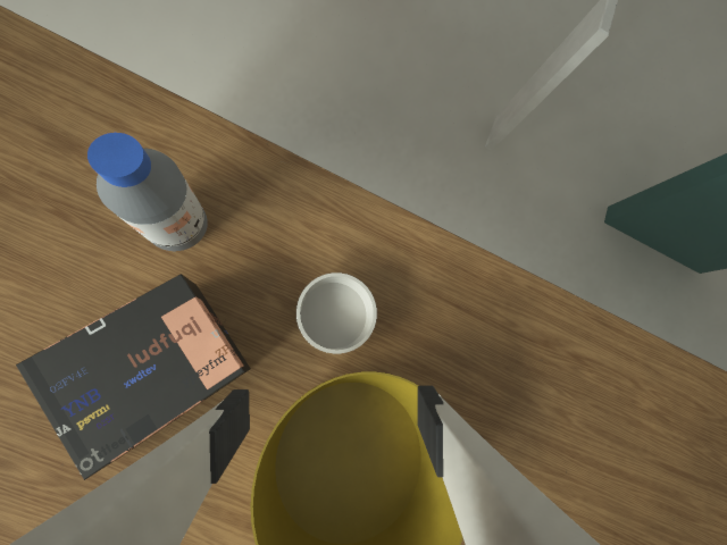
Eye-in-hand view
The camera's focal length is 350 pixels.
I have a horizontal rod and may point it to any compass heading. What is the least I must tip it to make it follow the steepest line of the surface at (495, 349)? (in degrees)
0°
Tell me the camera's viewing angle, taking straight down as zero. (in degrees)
17°
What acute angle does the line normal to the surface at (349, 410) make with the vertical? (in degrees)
0°
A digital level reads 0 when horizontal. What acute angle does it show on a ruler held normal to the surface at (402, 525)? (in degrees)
13°
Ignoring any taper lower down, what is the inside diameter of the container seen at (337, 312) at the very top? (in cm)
6.5 cm
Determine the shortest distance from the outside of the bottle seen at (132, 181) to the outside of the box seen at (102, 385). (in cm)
3.5 cm
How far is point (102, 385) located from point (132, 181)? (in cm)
14.3 cm
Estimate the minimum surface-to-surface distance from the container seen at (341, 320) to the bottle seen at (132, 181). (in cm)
10.7 cm
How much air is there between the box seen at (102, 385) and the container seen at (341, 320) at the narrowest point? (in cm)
5.2 cm
